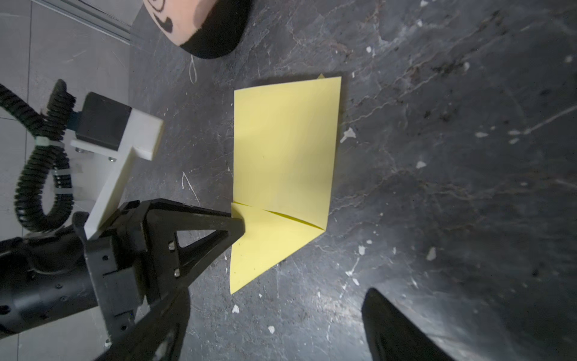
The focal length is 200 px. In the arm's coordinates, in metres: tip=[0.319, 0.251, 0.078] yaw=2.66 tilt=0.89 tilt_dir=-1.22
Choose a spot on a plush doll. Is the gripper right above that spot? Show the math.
Plush doll: pixel (203, 25)
Spot straight below the gripper: (336, 263)
Error right in the picture ≈ -0.088 m
Error up in the picture ≈ 0.182 m
Picture right, in the arm's axes = (cos(yaw), sin(yaw)) = (cos(2.66), sin(2.66)) = (-0.886, 0.463)
Picture up, in the arm's axes = (-sin(yaw), cos(yaw)) = (-0.463, -0.886)
Move = error right * picture right + error up * picture up = -0.088 * (-0.886, 0.463) + 0.182 * (-0.463, -0.886) = (-0.006, -0.202) m
Goal = tip + move = (0.319, 0.251) + (-0.006, -0.202) = (0.313, 0.049) m
Distance to move = sqrt((-0.006)^2 + (-0.202)^2) = 0.202 m
Lined up (within 0.02 m)? 0.202 >= 0.02, so no
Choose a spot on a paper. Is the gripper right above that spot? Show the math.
Paper: pixel (285, 115)
Spot straight below the gripper: (336, 263)
Error right in the picture ≈ -0.038 m
Error up in the picture ≈ 0.108 m
Picture right, in the arm's axes = (cos(yaw), sin(yaw)) = (cos(2.66), sin(2.66)) = (-0.886, 0.463)
Picture up, in the arm's axes = (-sin(yaw), cos(yaw)) = (-0.463, -0.886)
Move = error right * picture right + error up * picture up = -0.038 * (-0.886, 0.463) + 0.108 * (-0.463, -0.886) = (-0.016, -0.113) m
Goal = tip + move = (0.319, 0.251) + (-0.016, -0.113) = (0.303, 0.138) m
Distance to move = sqrt((-0.016)^2 + (-0.113)^2) = 0.114 m
Lined up (within 0.02 m)? 0.114 >= 0.02, so no
